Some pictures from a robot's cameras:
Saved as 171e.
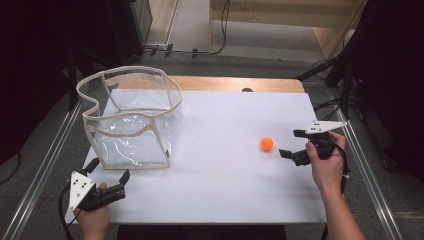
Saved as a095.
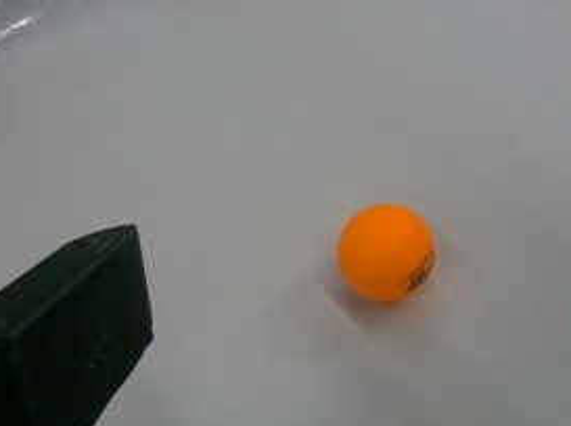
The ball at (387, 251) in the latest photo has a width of 4 cm.
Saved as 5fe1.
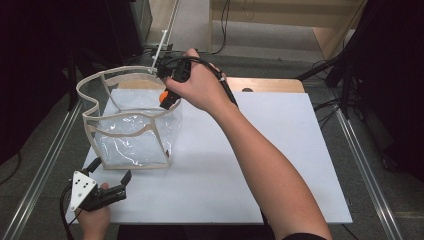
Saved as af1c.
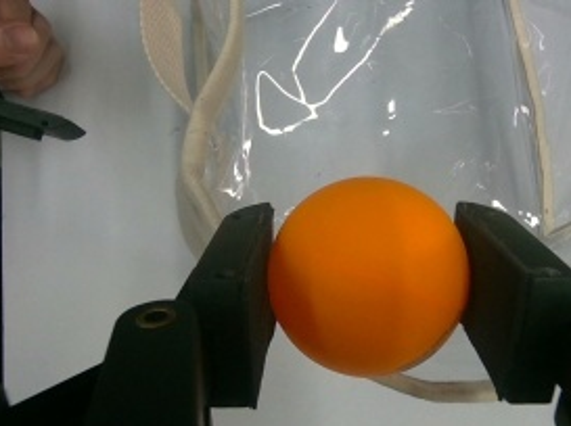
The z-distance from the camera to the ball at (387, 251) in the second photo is 18 cm.
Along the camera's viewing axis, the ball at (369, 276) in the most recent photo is 9 cm out.
